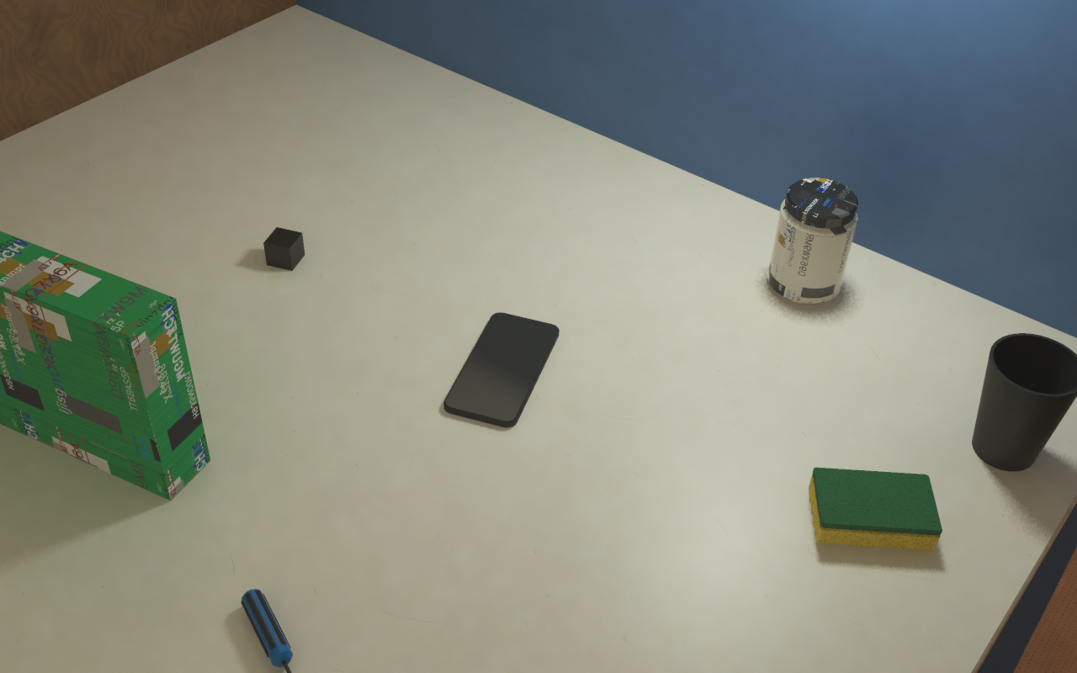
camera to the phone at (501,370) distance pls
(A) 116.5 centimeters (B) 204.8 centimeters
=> (A)
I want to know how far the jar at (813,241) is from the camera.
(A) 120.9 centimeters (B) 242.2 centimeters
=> (A)
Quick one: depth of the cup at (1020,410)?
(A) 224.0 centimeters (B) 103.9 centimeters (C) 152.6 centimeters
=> (B)
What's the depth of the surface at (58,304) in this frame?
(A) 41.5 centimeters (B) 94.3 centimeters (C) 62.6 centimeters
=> (B)
